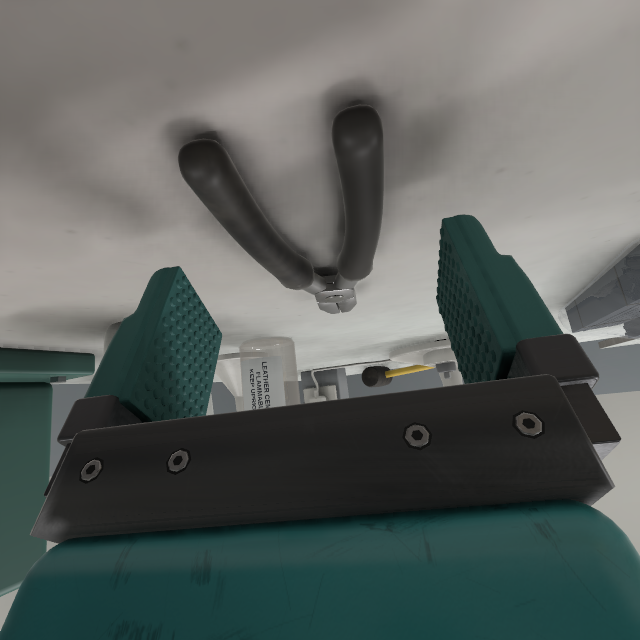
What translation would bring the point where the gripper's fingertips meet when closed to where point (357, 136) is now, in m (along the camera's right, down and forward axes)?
(0.010, -0.031, -0.045)

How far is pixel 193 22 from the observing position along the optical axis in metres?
0.07

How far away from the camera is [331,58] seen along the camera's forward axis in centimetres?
7.7

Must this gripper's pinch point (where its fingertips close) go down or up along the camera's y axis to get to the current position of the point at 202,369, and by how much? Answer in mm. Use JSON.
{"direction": "down", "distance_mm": 30}

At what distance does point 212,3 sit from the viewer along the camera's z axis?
0.06m

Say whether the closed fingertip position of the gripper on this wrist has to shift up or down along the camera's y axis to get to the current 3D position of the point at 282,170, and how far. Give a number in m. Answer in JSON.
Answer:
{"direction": "up", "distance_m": 0.034}

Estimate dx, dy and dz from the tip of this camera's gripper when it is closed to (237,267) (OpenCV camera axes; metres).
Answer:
(-0.041, -0.014, 0.055)

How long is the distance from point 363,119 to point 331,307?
15.6 cm

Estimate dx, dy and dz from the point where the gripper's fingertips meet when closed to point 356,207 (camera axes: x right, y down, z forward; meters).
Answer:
(0.013, -0.023, -0.016)

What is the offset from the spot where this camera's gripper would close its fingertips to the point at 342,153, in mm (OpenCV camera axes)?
(7, -29, -41)

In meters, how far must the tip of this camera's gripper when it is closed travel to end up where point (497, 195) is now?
0.08

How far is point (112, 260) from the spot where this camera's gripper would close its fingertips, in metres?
0.10

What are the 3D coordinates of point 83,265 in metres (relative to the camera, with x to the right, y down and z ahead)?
(-0.106, -0.025, 0.162)

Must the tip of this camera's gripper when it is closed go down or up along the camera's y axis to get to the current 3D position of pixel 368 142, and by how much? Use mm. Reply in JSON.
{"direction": "up", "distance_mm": 30}

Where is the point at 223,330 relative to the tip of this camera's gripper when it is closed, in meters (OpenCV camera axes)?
(-0.087, 0.022, 0.198)

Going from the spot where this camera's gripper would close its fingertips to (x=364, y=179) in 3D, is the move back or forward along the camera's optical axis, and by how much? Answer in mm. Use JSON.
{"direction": "back", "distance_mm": 31}

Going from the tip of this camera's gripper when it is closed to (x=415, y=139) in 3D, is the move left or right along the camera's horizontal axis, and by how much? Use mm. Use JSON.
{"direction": "right", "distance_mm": 29}

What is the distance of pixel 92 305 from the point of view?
218 millimetres
